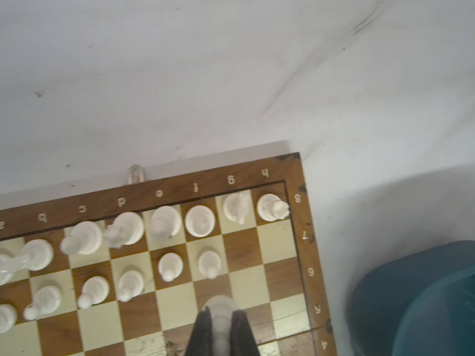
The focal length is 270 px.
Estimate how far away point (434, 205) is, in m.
0.228
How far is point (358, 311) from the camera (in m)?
0.193
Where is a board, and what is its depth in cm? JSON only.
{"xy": [108, 328], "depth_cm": 17.8}
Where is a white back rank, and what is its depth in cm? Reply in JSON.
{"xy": [198, 220], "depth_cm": 18.2}
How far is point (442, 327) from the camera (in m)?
0.220
